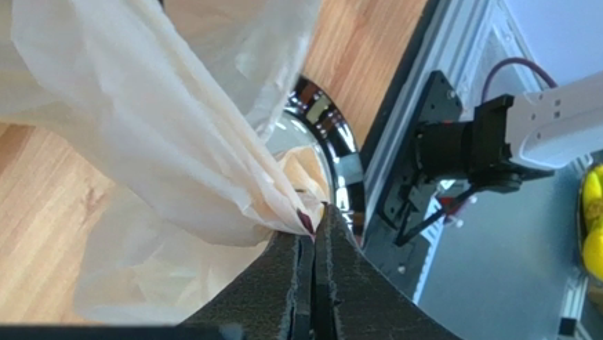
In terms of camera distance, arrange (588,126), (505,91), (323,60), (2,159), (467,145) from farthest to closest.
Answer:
(505,91), (467,145), (323,60), (588,126), (2,159)

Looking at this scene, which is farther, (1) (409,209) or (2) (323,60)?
(1) (409,209)

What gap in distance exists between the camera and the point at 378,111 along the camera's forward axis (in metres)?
0.62

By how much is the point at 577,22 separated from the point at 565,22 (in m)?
0.02

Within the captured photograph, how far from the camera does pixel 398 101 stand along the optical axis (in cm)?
64.6

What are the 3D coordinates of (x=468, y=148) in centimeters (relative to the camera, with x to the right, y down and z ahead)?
(17.2, -2.2, 60.8)

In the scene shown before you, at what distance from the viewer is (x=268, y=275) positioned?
0.10 metres

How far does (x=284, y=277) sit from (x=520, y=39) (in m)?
0.87

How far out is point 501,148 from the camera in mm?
555

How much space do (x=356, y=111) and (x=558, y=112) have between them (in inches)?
7.50

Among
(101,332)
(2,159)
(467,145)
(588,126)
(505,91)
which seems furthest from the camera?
(505,91)

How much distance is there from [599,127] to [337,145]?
214mm

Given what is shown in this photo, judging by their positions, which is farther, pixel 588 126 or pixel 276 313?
pixel 588 126

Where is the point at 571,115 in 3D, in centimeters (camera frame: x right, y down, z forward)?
(22.1, -4.4, 47.6)

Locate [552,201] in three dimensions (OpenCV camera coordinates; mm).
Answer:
(393, 48, 922)

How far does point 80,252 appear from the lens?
38.6 cm

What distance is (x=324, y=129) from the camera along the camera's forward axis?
52.4cm

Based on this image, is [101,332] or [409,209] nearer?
[101,332]

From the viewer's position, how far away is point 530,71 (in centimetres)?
89.7

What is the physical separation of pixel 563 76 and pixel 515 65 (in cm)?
11.5

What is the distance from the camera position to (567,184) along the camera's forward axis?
0.97 metres

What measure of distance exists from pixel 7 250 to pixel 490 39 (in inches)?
26.05

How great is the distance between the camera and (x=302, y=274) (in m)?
0.10
